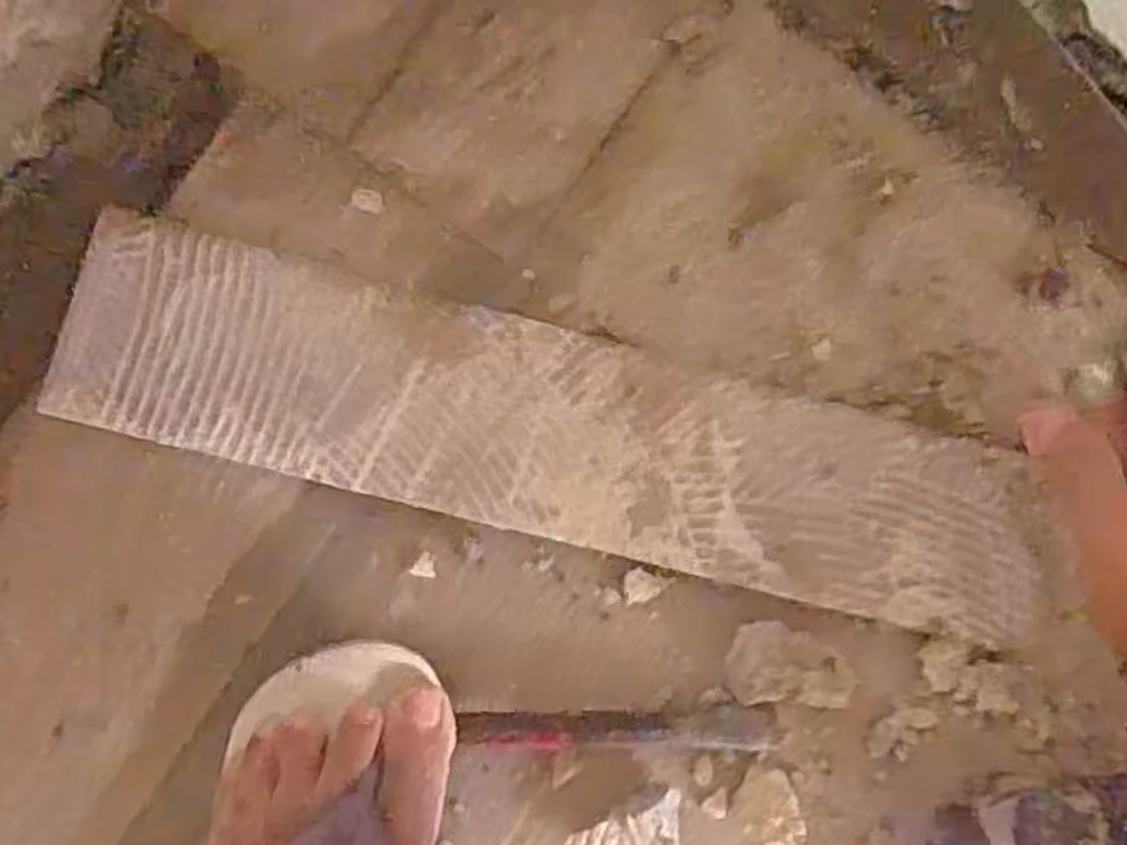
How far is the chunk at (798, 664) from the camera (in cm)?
46.9
